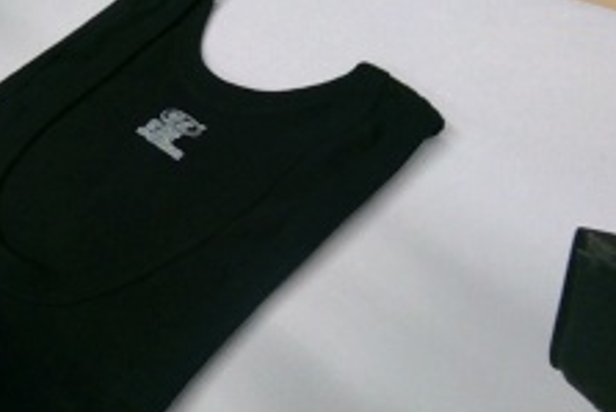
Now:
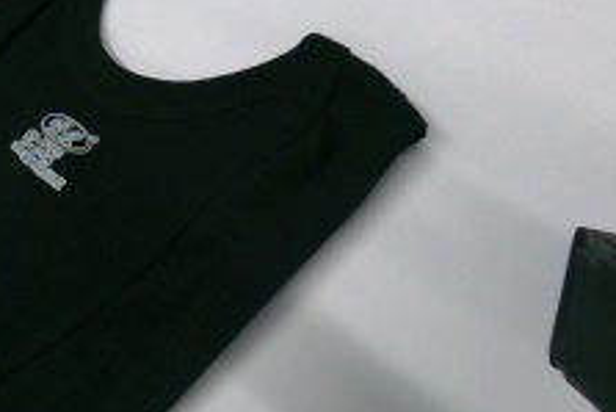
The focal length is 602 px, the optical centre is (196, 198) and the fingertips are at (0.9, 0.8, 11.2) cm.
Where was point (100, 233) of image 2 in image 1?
[212, 187]
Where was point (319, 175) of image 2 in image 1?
[370, 151]
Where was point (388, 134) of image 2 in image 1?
[417, 127]
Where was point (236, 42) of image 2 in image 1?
[307, 66]
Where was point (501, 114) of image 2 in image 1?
[494, 119]
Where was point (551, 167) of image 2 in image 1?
[528, 152]
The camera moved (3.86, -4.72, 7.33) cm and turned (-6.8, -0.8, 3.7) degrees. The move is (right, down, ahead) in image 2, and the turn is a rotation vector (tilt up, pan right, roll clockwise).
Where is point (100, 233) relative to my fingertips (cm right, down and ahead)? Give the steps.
In image 1: (212, 187)
Lens distortion: small
Without the rotation = (212, 187) rotated by (6.8, 0.8, -3.7) degrees = (218, 114)
Parallax in y = 114 − 233 = -119 px
Pixels from centre = 114 − 198 = -84 px
Depth = (focal length × move down − pixels from centre × move ahead) ÷ parallax = (602 × (-4.72) − (-84) × 7.33) ÷ (-119) = (-2841.44 − (-615.72)) ÷ (-119) = -2225.72 ÷ (-119) = 18.7 cm
Right of the camera = (x − centre x) × depth ÷ focal length = (100 − 196) × 18.7 ÷ 602 = -3.0 cm
Down from the camera = (y − centre y) × depth ÷ focal length = (233 − 198) × 18.7 ÷ 602 = 1.1 cm
From the fingertips = (right, down, depth) − fingertips = (-3.0, 1.1, 18.7) − (0.9, 0.8, 11.2) = (-3.9, 0.3, 7.5) cm
Would closing now pinch that exact spot? no
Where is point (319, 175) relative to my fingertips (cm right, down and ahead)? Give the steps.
In image 1: (370, 151)
Lens distortion: small
Without the rotation = (370, 151) rotated by (6.8, 0.8, -3.7) degrees = (377, 66)
Parallax in y = 66 − 175 = -109 px
Pixels from centre = 66 − 198 = -132 px
Depth = (focal length × move down − pixels from centre × move ahead) ÷ parallax = (602 × (-4.72) − (-132) × 7.33) ÷ (-109) = (-2841.44 − (-967.56)) ÷ (-109) = -1873.88 ÷ (-109) = 17.2 cm
Right of the camera = (x − centre x) × depth ÷ focal length = (319 − 196) × 17.2 ÷ 602 = 3.5 cm
Down from the camera = (y − centre y) × depth ÷ focal length = (175 − 198) × 17.2 ÷ 602 = -0.7 cm
From the fingertips = (right, down, depth) − fingertips = (3.5, -0.7, 17.2) − (0.9, 0.8, 11.2) = (2.6, -1.5, 6.0) cm
Would closing now pinch that exact spot? no
